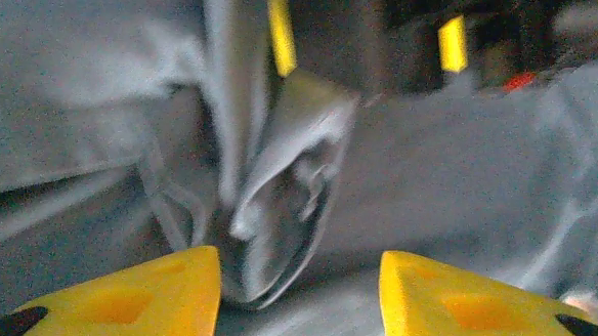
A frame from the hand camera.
Sideways adjustment for the t-shirt located at (285, 187)?

left by 0.6 cm

How far is the t-shirt located at (285, 187) beyond where the jaws currently end, along the gripper axis?
(A) 3.6 cm (B) 6.8 cm

(B) 6.8 cm

